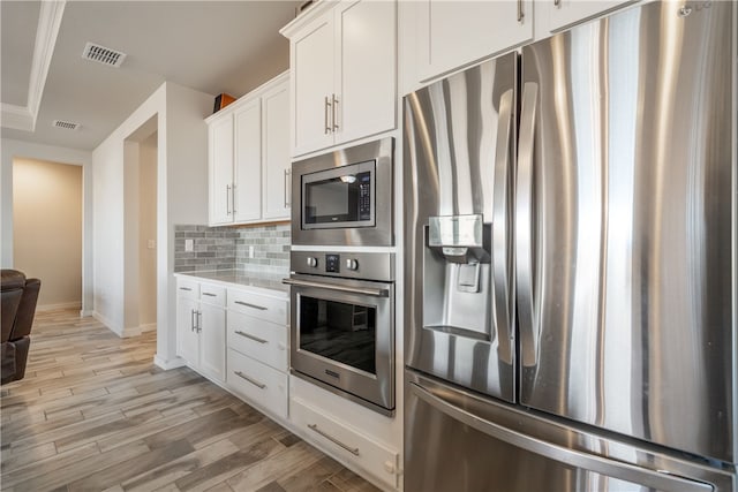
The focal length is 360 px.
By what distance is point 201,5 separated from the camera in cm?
224

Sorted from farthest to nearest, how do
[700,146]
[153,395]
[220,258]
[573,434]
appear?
[220,258] > [153,395] > [573,434] > [700,146]

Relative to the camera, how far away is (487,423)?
1.10 metres

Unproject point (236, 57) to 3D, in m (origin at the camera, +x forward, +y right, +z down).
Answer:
(2.85, -1.05, -1.50)

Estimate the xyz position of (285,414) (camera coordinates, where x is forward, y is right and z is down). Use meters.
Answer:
(2.12, -0.49, 0.99)

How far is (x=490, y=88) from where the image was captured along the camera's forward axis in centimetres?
115

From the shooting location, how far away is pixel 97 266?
537 cm

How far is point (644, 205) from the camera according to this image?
0.86 meters

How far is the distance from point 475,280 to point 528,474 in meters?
0.57

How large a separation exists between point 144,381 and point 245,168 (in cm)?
198

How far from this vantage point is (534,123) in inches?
40.5

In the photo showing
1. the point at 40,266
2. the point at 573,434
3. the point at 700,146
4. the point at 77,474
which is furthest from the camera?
the point at 40,266

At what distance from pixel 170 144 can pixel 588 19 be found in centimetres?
330

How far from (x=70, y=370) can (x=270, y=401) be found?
2.37m

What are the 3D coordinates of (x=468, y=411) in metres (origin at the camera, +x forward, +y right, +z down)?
(1.17, 0.33, 0.54)

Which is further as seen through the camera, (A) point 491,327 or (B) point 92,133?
(B) point 92,133

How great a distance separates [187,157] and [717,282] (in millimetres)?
3693

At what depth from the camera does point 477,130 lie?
1.17 metres

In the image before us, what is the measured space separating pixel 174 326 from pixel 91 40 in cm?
235

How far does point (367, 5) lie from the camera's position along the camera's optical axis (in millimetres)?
1621

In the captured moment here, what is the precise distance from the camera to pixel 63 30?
2.48m

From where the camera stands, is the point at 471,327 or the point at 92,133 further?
the point at 92,133

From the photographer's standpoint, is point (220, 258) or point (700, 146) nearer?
point (700, 146)
